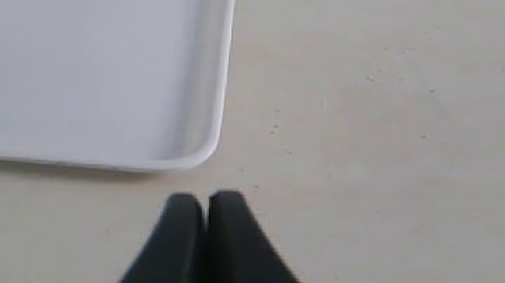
Input: Suppose you drive the end effector forward by 0.7 metres. Would you still come up short of the tray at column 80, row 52? Yes or no?
Output: No
Input: Looking down from my wrist, is the tray off to my left? Yes or no?
Output: Yes
